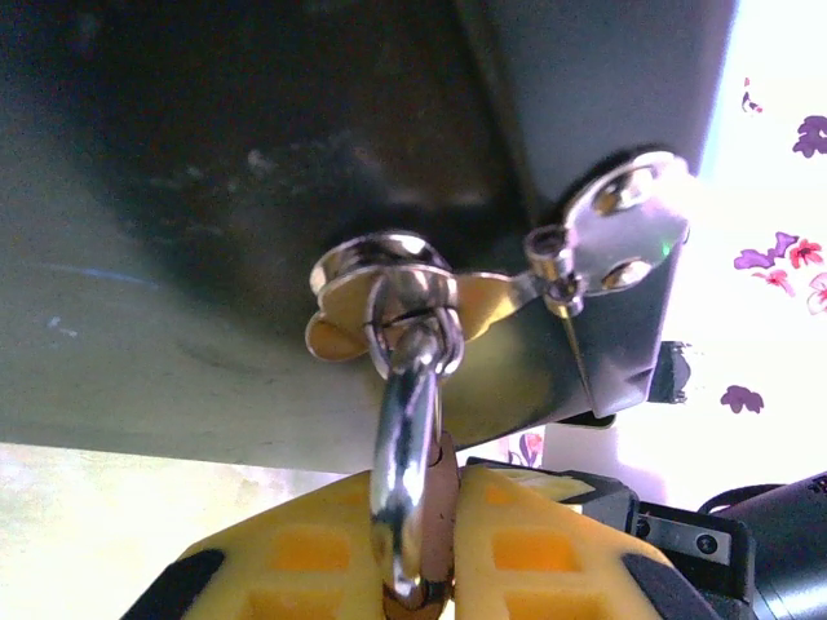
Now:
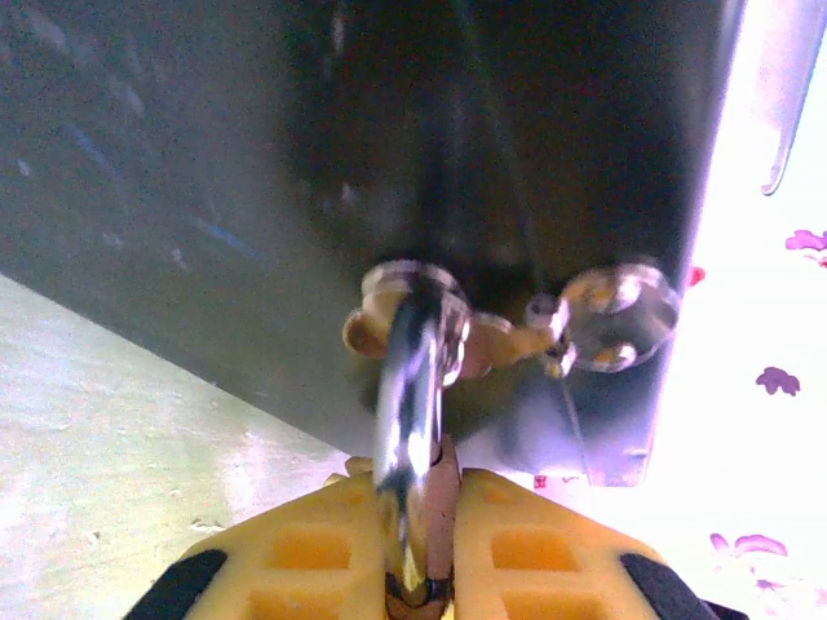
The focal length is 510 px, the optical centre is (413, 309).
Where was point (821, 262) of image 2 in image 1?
[769, 279]
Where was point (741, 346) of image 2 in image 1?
[703, 367]
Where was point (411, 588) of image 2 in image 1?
moved
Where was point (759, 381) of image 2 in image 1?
[723, 401]
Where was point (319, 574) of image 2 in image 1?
on the gripper
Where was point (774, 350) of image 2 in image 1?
[733, 364]
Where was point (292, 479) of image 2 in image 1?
hidden
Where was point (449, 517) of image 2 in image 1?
moved
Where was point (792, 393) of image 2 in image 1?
[757, 410]
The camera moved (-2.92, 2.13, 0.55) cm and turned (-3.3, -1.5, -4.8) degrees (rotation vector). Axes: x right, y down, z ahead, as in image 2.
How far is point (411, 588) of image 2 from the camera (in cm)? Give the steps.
In image 1: it moved, so can't triangulate
Depth by eye ≈ 6.6 cm
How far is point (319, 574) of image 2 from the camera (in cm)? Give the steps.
In image 1: it moves with the camera, so can't triangulate
Depth by eye ≈ 5.9 cm
